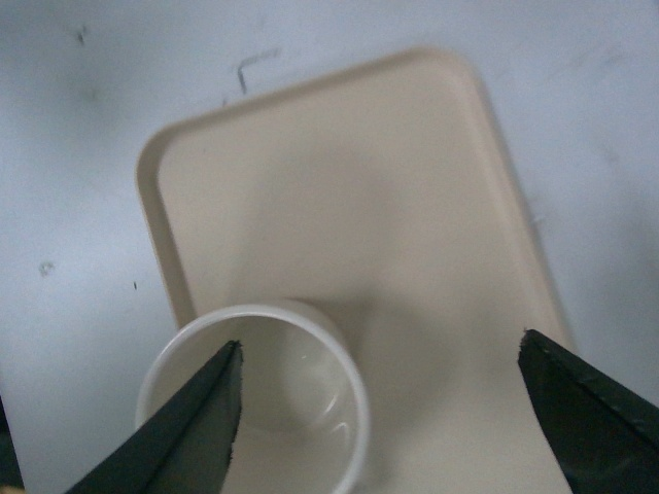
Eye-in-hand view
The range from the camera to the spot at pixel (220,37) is twenty-seven centimetres.
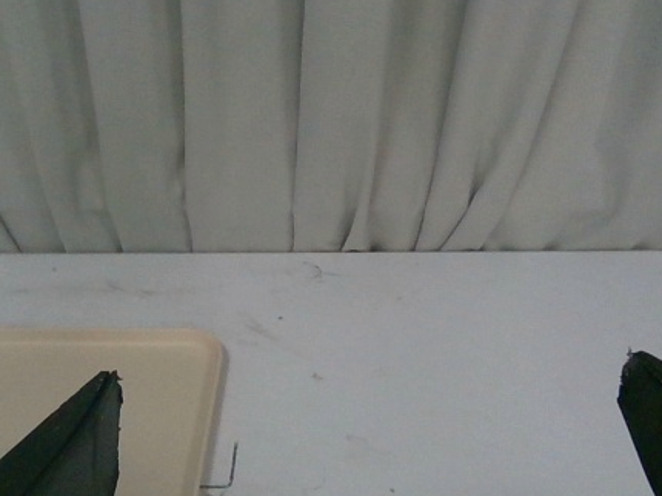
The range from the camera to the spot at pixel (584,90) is fifty-two centimetres.
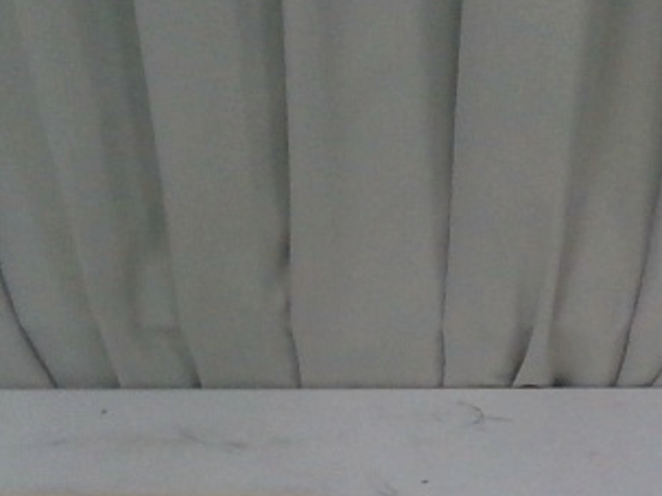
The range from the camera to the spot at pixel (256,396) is sixty-two centimetres.
